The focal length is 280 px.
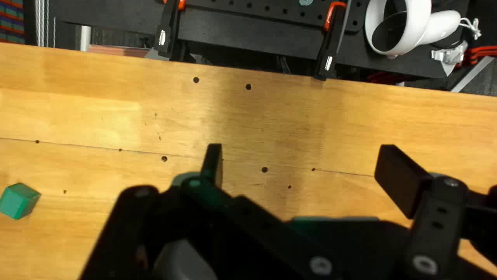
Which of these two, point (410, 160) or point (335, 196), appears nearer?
point (410, 160)

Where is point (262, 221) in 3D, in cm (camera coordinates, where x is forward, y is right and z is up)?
(8.5, 0.4, -2.4)

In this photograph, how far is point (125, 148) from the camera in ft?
1.565

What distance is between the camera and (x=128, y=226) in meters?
0.088

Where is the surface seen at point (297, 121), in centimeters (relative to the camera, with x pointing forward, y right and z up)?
(47.1, 7.8, 3.4)

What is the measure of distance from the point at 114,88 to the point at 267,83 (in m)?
0.252

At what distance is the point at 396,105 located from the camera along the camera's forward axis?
0.467 m

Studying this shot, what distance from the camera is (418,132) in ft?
1.538

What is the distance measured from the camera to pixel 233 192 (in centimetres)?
48.0

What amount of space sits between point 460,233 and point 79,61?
1.760 ft

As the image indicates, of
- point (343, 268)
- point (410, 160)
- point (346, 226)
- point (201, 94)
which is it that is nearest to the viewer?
point (343, 268)

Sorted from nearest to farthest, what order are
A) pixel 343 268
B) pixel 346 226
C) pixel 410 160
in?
pixel 343 268, pixel 346 226, pixel 410 160

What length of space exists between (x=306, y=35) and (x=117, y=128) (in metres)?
0.357

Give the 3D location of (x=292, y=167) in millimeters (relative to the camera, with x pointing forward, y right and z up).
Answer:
(476, 71, -43)

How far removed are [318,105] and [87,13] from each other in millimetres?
413

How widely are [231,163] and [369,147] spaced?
0.230 meters

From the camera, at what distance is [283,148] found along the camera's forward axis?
18.65 inches

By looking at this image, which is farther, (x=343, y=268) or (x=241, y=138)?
(x=241, y=138)

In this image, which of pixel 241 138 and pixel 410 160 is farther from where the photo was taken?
pixel 241 138

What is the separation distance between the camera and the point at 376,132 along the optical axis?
470 mm

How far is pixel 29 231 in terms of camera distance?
49.1 cm

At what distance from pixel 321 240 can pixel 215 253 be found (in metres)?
0.039

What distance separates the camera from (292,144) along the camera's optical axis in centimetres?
47.3
